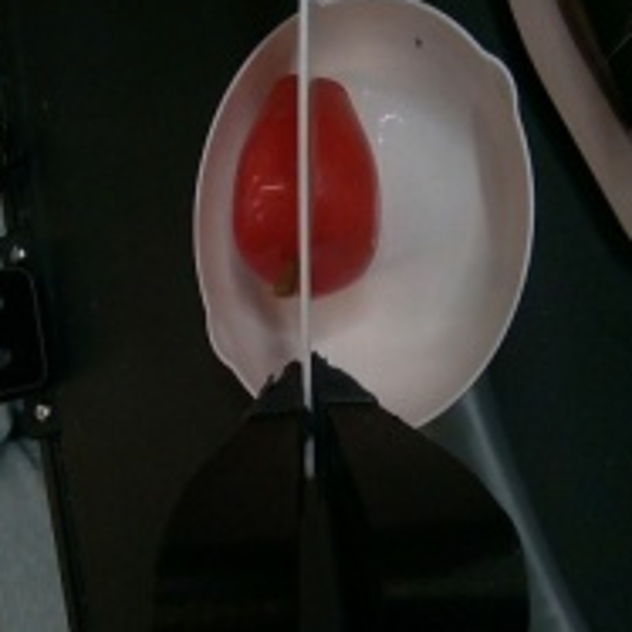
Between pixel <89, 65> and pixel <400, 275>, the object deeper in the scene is pixel <89, 65>.
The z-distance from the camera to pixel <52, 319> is 0.241m.
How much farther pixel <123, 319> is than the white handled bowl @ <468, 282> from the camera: 0.035m.
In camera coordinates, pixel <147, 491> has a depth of 0.231m.
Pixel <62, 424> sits 0.240m from the camera.
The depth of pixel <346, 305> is 0.211m.
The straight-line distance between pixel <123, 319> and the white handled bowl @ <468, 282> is 0.147m.
